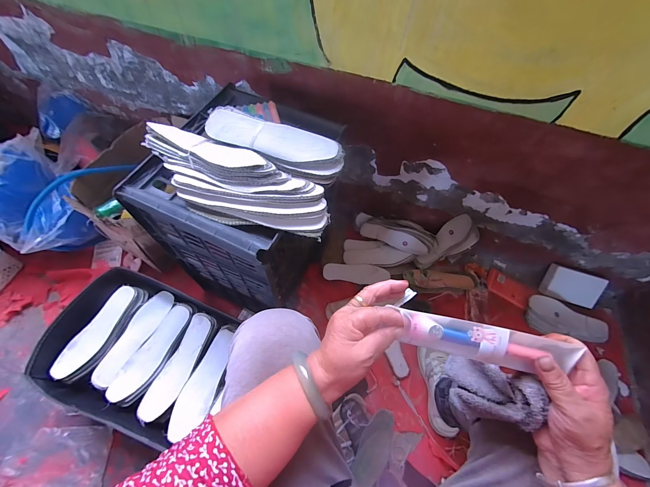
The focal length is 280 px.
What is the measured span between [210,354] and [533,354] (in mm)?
601

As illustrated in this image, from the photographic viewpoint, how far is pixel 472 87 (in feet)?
1.796

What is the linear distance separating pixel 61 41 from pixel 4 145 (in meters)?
0.326

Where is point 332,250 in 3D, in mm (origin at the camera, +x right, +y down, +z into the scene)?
(24, 24, 930)

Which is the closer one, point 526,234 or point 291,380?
point 291,380

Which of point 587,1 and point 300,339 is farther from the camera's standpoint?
point 587,1

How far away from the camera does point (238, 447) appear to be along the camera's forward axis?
0.260 metres

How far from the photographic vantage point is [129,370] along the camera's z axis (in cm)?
61.1

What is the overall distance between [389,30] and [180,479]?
0.702m

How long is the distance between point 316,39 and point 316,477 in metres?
0.735

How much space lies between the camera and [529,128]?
0.573m

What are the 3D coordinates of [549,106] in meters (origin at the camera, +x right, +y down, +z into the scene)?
(0.439, -0.268, 0.540)

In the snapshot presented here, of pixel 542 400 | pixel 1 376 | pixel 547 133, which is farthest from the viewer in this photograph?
pixel 1 376

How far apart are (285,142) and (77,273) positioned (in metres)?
0.831

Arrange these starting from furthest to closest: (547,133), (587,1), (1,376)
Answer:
1. (1,376)
2. (547,133)
3. (587,1)

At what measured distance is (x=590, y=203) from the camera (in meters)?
0.685

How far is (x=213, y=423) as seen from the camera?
28.3cm

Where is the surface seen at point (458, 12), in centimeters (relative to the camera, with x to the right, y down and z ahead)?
(22.4, -38.7, 46.3)

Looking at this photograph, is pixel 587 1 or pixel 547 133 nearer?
pixel 587 1

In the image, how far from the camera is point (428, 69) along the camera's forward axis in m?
0.543

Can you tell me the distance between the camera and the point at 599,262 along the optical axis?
860 mm

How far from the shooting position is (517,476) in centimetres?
33.1

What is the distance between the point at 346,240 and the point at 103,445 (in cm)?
82.9
